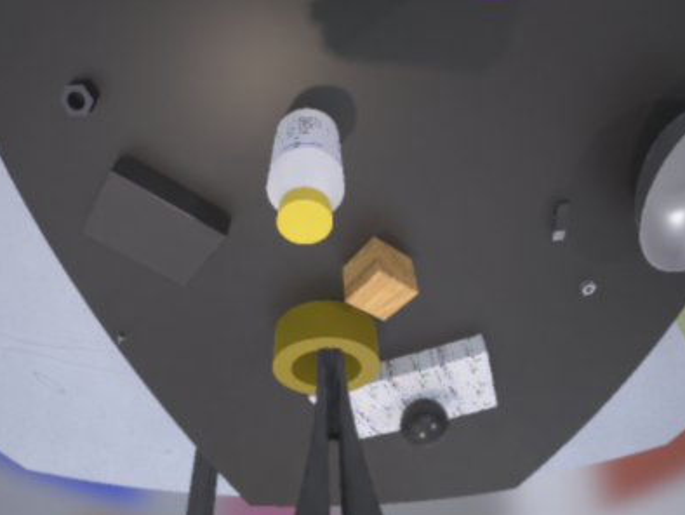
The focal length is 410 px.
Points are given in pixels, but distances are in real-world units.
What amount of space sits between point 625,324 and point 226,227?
0.532 meters

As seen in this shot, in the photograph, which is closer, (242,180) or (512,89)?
(512,89)

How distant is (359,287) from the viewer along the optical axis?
35.0cm

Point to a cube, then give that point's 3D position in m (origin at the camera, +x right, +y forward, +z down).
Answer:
(379, 279), at (0.031, 0.340, 0.018)

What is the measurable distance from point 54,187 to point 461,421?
2.220 ft

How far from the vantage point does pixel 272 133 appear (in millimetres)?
296

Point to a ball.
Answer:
(425,423)

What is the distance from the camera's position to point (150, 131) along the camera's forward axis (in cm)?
28.4

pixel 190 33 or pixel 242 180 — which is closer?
pixel 190 33

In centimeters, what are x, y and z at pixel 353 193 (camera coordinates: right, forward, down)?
(1.0, 33.7, -5.2)

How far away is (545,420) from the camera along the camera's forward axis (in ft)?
2.224

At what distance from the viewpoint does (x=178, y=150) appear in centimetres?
29.8

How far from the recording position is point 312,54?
258mm

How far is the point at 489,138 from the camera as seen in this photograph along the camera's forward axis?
0.305 meters

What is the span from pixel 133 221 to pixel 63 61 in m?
0.146

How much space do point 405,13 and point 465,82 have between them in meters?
0.067

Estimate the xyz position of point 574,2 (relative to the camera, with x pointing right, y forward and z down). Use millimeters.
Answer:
(170, 226, -186)

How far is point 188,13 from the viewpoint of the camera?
0.748 feet

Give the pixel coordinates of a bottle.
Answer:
(306,176)

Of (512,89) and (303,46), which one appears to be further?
(512,89)

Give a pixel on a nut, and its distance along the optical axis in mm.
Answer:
(75,103), 253 mm
